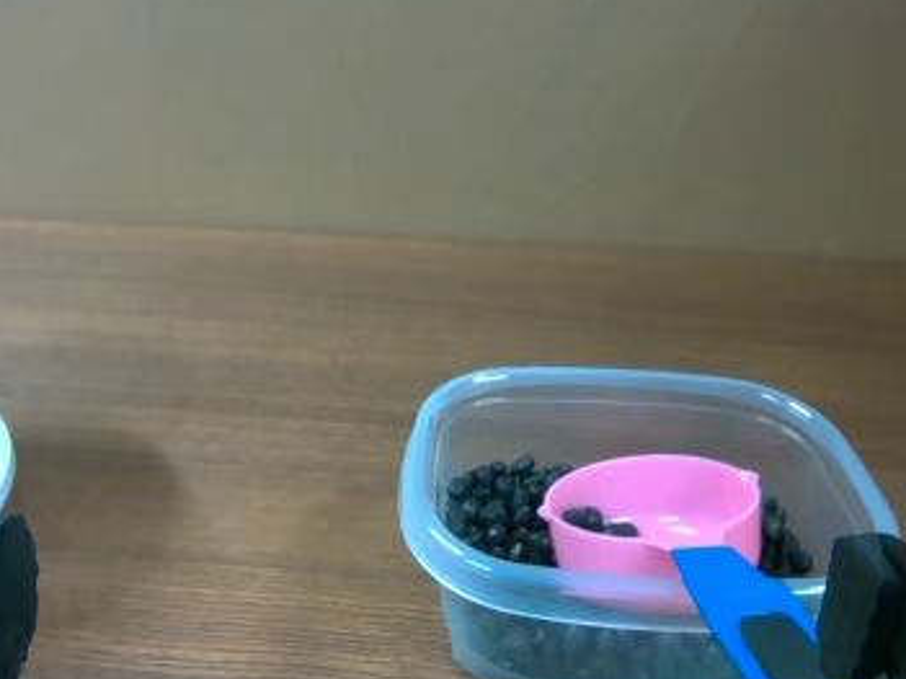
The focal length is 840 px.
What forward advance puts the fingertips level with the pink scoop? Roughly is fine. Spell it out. eighteen centimetres
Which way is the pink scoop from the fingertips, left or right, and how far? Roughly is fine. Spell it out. right nine centimetres
